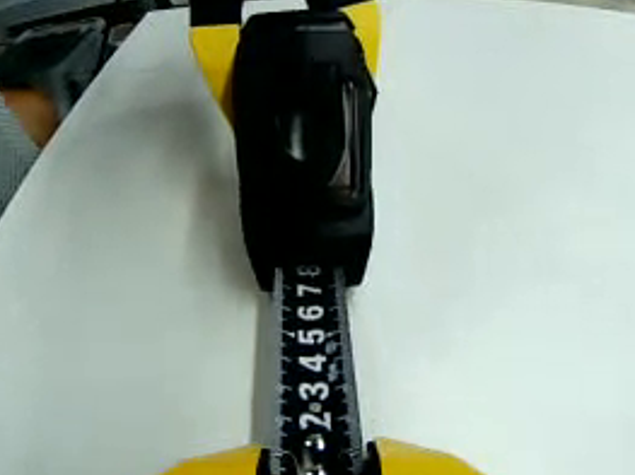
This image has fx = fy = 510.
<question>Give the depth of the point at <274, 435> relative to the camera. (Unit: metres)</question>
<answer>The camera sees the point at <274, 435> at a depth of 0.125 metres.</answer>
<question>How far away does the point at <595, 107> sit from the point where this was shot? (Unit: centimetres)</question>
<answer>Measured from the camera, the point at <595, 107> is 30.1 centimetres away.</answer>
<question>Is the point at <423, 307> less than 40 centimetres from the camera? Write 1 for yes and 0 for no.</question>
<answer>1</answer>
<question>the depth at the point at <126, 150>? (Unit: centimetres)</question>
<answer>The distance from the camera to the point at <126, 150> is 26.7 centimetres.</answer>
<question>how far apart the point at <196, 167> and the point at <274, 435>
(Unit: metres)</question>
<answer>Taking depth into account, the point at <196, 167> and the point at <274, 435> are 0.161 metres apart.</answer>
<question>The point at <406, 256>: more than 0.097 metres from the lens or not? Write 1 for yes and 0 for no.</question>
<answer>1</answer>
